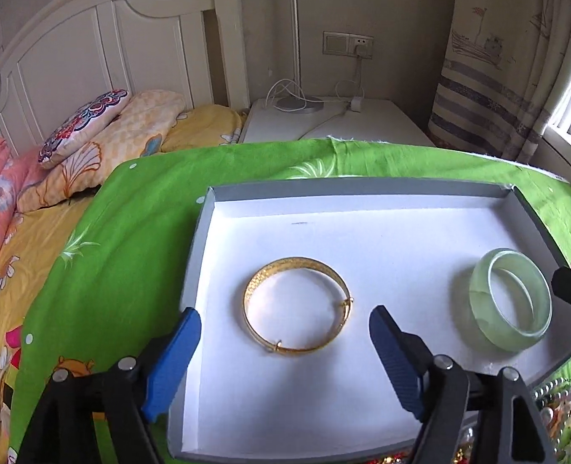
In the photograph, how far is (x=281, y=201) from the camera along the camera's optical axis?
0.19m

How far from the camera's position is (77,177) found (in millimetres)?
502

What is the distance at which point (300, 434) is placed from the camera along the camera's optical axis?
0.10m

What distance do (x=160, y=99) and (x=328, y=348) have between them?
2.877ft

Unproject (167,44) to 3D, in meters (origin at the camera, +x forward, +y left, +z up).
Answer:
(0.638, 0.393, 0.636)

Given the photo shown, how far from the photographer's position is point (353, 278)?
6.17 inches

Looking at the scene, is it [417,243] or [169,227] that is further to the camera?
[169,227]

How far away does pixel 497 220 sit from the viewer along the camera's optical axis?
7.44 inches

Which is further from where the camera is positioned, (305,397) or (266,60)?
(266,60)

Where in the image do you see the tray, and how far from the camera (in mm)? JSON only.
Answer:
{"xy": [354, 190], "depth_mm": 189}

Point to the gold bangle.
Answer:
(297, 306)

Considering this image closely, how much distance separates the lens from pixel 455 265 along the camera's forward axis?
0.16 m

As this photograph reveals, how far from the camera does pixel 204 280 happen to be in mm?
148

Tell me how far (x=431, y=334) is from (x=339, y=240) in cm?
8.9

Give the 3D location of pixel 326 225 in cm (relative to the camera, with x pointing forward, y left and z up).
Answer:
(18.8, -3.0, 0.5)

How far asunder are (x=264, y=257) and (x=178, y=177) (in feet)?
0.47

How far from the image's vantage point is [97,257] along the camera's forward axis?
17.9cm

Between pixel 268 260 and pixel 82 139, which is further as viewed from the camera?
pixel 82 139

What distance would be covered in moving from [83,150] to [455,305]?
81.1 cm
